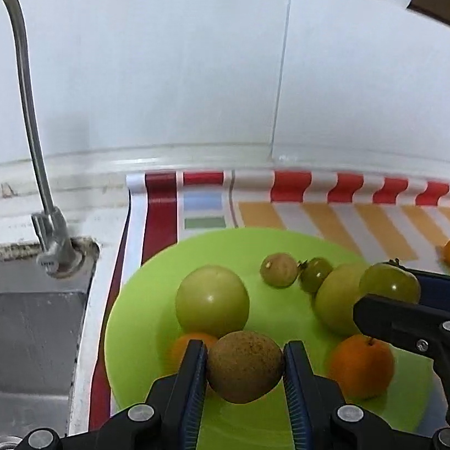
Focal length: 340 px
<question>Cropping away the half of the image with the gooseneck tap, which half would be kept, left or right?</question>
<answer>right</answer>
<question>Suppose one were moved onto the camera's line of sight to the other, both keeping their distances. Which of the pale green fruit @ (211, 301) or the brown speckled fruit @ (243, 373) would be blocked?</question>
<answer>the pale green fruit</answer>
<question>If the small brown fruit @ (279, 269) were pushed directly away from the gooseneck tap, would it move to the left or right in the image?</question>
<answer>right</answer>
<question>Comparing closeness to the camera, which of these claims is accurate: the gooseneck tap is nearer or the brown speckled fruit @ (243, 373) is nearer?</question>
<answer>the brown speckled fruit is nearer</answer>
